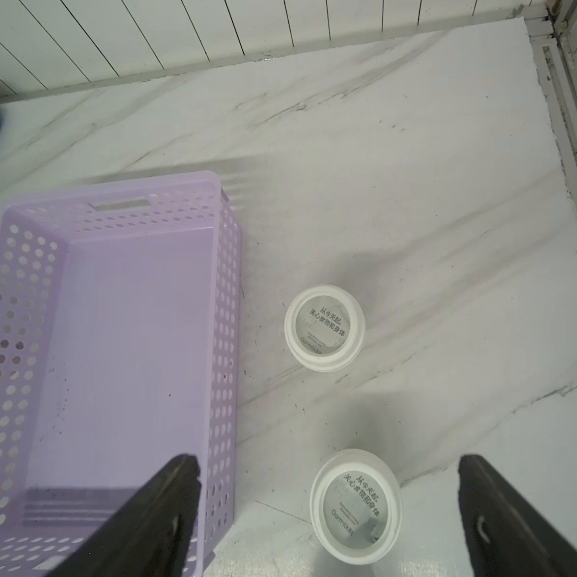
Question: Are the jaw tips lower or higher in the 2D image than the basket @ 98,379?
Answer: The jaw tips are lower in the 2D image.

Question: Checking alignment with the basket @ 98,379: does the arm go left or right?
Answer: Hmm, left.

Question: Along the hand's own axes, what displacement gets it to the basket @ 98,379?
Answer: It's 266 mm to the left, 165 mm down and 223 mm forward in the gripper's frame.

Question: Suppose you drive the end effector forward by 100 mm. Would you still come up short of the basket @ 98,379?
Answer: yes

